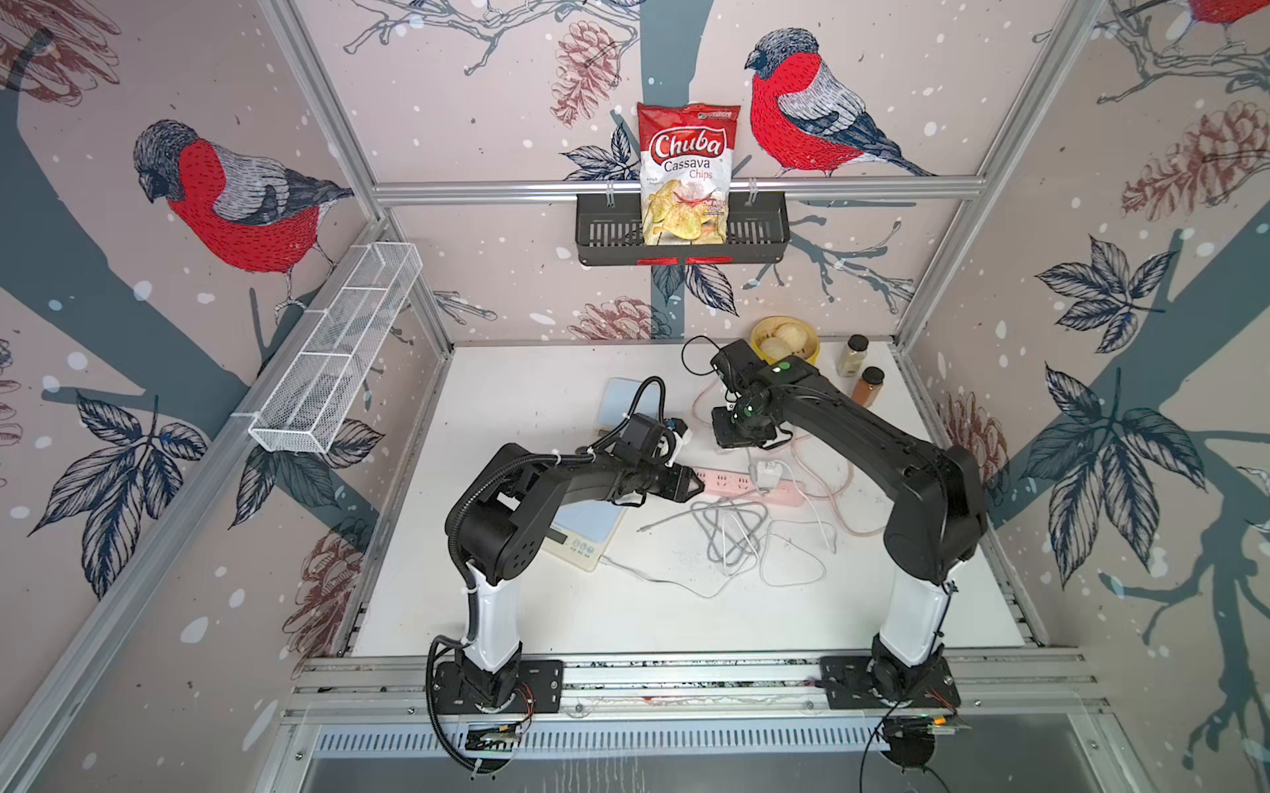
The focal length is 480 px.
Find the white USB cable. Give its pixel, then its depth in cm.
(762, 560), 87.1 cm
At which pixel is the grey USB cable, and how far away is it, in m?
(739, 521), 0.920 m
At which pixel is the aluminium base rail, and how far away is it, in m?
(993, 681), 0.761 m
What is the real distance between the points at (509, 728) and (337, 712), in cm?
26.7
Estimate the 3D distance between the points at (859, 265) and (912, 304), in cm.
18.0
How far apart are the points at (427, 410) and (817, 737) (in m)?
1.021
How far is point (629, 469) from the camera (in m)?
0.741
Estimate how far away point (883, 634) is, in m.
0.656
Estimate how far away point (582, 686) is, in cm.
76.0
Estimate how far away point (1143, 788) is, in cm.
67.8
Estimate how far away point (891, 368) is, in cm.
118.0
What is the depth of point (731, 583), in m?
0.853
